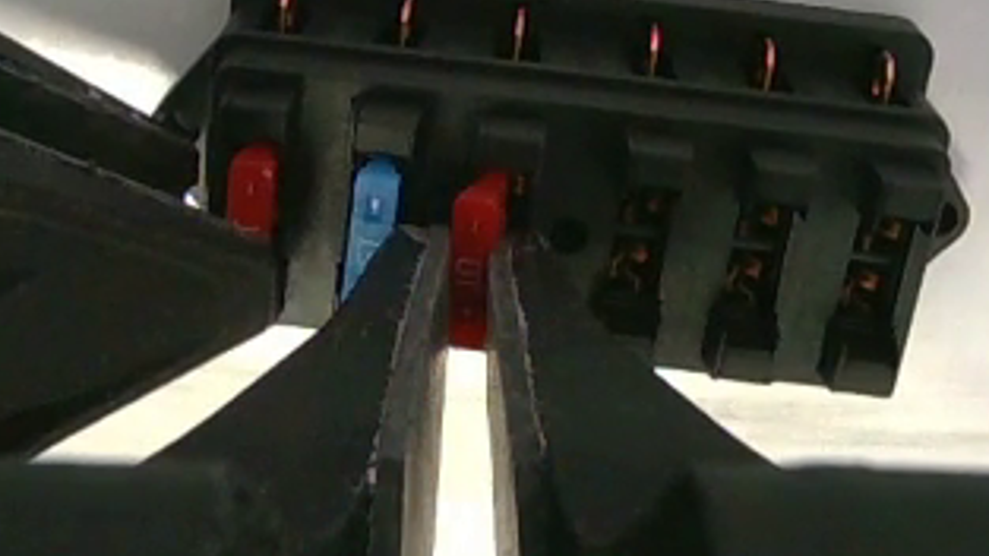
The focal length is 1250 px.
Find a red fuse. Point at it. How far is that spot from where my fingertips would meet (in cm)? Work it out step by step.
Where the fingertips would meet: pixel (441, 256), depth ≈ 14.9 cm
Red fuse: pixel (485, 206), depth ≈ 14.3 cm
Ahead = object depth - fingertip depth = 14.3 - 14.9 = -0.6 cm
Right of the fingertips ≈ 0.5 cm
Down from the fingertips ≈ -0.6 cm
Straight-line distance = √(ahead² + right² + down²) = √((-0.6)² + 0.5² + (-0.6)²) = 1.0 cm
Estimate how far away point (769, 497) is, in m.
0.038
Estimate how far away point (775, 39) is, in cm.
16.1
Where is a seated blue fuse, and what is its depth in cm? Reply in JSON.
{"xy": [377, 184], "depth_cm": 14.4}
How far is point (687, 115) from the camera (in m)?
0.149
